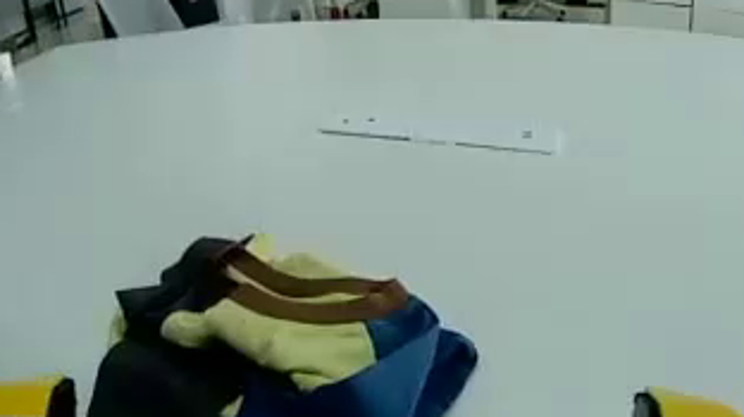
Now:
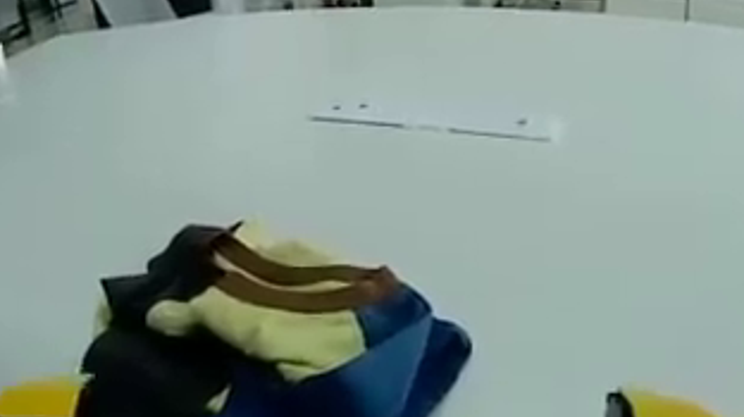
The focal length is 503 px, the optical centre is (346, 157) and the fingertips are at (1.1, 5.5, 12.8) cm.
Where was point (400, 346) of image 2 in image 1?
[409, 356]
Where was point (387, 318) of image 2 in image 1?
[396, 328]
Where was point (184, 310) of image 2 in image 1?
[199, 322]
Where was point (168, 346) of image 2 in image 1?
[182, 357]
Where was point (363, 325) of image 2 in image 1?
[373, 336]
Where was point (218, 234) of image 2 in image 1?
[230, 247]
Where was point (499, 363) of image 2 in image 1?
[507, 372]
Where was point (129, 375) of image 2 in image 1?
[144, 384]
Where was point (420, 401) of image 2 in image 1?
[429, 409]
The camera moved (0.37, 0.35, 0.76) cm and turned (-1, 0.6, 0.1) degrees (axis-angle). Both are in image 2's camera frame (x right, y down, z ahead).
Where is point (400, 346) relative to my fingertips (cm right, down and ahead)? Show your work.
Match in image 1: (409, 356)
Lens distortion: small
Corrected for the turn = (409, 356) rotated by (1, -0.6, -0.1) degrees = (404, 346)
Shift in x = 404 - 400 = 4 px, too small to triangulate
Depth by eye ≈ 24.3 cm
Right of the camera ≈ 2.7 cm
Down from the camera ≈ 9.7 cm
Offset = (right, down, depth) - fingertips = (2.7, 9.7, 24.3) - (1.1, 5.5, 12.8) = (1.6, 4.2, 11.5) cm
Between the fingers? no
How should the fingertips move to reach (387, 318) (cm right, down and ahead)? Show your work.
Match in image 1: (396, 328)
Lens distortion: small
Corrected for the turn = (396, 328) rotated by (1, -0.6, -0.1) degrees = (391, 318)
Shift in x = 391 - 387 = 4 px, too small to triangulate
Depth by eye ≈ 28.0 cm
Right of the camera ≈ 2.4 cm
Down from the camera ≈ 9.3 cm
Offset = (right, down, depth) - fingertips = (2.4, 9.3, 28.0) - (1.1, 5.5, 12.8) = (1.3, 3.8, 15.2) cm
Between the fingers? no
